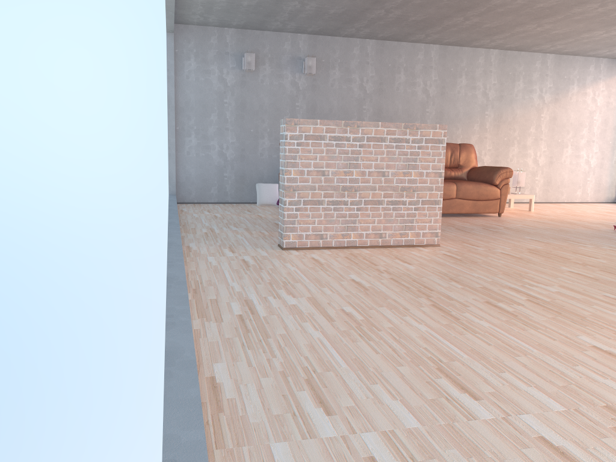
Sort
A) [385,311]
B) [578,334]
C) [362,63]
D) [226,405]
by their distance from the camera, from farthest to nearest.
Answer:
[362,63]
[385,311]
[578,334]
[226,405]

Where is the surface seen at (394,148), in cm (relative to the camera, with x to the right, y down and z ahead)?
(73, -69, 447)

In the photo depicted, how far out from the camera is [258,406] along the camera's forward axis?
1715mm

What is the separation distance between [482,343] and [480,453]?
0.91 metres

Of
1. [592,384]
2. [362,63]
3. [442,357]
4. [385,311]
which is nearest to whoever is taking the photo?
[592,384]

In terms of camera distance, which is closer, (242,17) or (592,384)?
(592,384)

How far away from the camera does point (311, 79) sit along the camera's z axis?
787 cm

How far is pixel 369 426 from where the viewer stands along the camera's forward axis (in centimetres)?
161

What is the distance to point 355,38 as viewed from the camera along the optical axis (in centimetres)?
794

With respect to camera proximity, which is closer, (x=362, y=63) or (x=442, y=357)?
(x=442, y=357)

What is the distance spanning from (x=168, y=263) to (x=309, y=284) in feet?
2.79

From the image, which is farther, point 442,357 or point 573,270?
point 573,270

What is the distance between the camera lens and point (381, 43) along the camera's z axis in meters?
8.05

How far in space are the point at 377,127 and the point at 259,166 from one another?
146 inches

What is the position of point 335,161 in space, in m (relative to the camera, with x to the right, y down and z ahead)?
(0.22, -0.57, 4.36)

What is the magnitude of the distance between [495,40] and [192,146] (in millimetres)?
4671

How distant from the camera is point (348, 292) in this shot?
3.12 metres

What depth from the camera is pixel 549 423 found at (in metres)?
1.65

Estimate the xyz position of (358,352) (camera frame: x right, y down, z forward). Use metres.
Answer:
(0.21, 0.50, 2.20)

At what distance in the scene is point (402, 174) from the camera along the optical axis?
4.52 metres

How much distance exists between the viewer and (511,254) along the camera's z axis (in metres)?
4.44

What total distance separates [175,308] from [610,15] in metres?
6.44

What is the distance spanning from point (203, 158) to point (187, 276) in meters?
4.52
